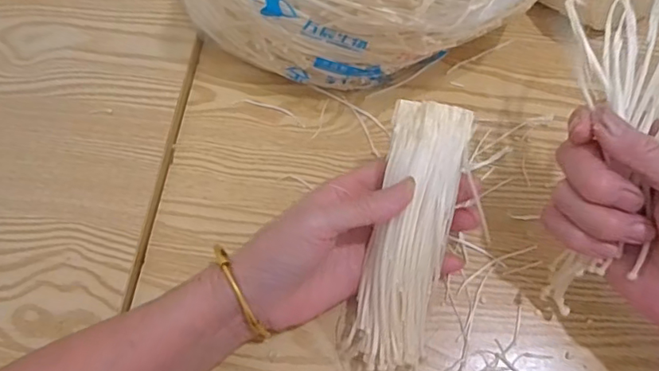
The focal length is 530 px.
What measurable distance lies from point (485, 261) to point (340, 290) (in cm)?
10.3

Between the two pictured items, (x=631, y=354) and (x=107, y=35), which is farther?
(x=107, y=35)

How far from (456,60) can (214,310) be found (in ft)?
0.88

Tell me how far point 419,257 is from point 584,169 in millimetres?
97

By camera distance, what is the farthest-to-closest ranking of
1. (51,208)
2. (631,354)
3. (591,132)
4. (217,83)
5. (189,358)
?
1. (217,83)
2. (51,208)
3. (631,354)
4. (189,358)
5. (591,132)

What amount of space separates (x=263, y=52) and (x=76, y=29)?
0.595 ft

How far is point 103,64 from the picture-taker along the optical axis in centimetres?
43.1

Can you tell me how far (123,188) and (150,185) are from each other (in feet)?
0.06

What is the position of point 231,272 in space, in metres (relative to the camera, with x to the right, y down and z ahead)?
(-0.056, 0.049, 0.300)

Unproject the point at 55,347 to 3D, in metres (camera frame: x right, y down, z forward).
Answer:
(-0.153, 0.091, 0.294)

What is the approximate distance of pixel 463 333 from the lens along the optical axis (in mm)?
342

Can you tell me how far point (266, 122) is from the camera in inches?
16.27

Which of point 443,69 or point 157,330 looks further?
point 443,69

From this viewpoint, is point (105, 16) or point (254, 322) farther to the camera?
point (105, 16)

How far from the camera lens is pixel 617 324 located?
0.34 meters

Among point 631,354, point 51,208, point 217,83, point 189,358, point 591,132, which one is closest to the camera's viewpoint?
point 591,132

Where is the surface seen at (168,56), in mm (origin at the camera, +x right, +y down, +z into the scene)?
(-132, -106, 432)

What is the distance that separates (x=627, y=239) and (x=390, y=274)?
0.398 feet

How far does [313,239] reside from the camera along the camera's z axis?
11.37 inches

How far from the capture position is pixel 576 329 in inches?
13.45

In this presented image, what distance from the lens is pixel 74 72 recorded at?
16.86 inches

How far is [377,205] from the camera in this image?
0.29 metres

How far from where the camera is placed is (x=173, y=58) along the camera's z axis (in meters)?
0.43
